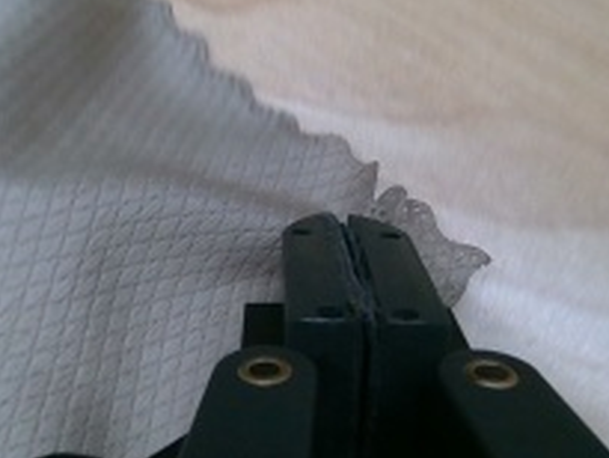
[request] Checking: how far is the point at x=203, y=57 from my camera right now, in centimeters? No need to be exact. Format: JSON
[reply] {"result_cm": 13}
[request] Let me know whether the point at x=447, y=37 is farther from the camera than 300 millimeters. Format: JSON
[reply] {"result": false}
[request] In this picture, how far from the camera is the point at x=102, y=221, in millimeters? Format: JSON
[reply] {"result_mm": 99}
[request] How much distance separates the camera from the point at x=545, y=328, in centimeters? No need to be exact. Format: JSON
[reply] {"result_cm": 12}
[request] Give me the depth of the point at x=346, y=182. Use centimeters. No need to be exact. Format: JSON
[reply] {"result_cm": 11}
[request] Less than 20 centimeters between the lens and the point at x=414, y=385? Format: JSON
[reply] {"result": true}
